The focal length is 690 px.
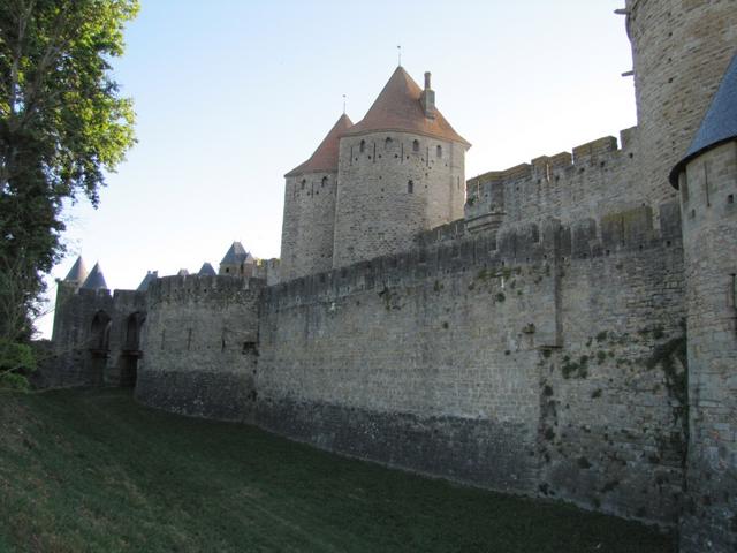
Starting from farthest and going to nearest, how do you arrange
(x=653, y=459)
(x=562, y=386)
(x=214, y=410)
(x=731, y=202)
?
(x=214, y=410)
(x=562, y=386)
(x=653, y=459)
(x=731, y=202)

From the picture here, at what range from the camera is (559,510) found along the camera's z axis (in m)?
11.4

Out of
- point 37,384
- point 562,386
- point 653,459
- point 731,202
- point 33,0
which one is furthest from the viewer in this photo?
point 37,384

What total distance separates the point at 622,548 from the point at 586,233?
538 cm

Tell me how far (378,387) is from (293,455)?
9.55ft

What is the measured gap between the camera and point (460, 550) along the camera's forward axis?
33.8 ft

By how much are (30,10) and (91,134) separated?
319 centimetres

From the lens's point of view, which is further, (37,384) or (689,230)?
(37,384)

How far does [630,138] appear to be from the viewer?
1664cm

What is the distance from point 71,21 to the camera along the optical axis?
16.3 meters

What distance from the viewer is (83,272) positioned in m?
50.7

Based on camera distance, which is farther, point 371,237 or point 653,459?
point 371,237

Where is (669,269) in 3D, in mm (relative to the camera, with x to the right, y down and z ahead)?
(4751, -118, 10898)

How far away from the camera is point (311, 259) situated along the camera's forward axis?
30062 mm

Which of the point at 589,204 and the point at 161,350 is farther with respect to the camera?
the point at 161,350

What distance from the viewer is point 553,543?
10.2 meters

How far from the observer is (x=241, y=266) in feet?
149

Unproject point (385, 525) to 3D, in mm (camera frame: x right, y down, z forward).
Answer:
(284, 4241, 11750)

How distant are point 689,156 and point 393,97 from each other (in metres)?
20.4

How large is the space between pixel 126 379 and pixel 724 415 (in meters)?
30.7

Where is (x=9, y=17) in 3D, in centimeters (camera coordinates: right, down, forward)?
(-789, -568, 1519)

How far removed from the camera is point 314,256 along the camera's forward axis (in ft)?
98.5

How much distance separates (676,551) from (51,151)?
1433 centimetres
